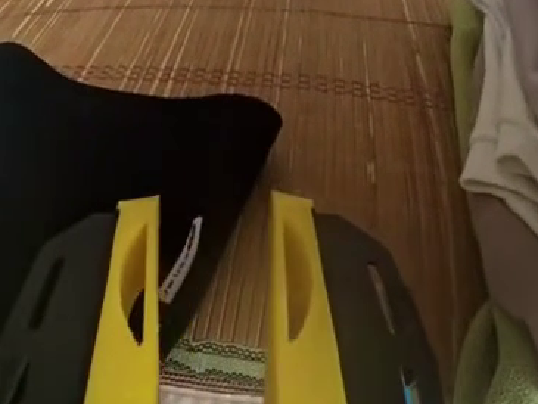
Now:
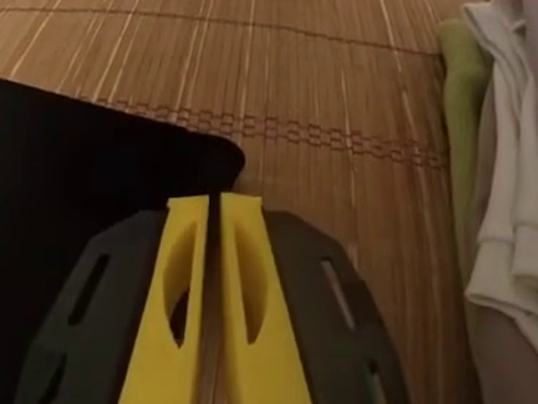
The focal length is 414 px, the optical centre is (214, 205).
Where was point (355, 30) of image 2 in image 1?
[376, 10]
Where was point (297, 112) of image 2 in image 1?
[325, 71]
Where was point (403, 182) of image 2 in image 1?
[415, 119]
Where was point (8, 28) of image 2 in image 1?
[88, 23]
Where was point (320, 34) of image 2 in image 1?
[345, 14]
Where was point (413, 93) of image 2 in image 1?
[426, 55]
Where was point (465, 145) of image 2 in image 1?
[463, 83]
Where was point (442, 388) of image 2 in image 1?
[456, 278]
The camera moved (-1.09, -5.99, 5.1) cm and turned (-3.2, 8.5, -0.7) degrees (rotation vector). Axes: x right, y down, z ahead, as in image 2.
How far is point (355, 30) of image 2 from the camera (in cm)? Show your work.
In image 1: (376, 10)
Lens distortion: too large to triangulate
Depth ≈ 29.9 cm
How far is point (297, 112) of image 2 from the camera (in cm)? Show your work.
In image 1: (325, 71)
Lens distortion: too large to triangulate
Depth ≈ 25.3 cm
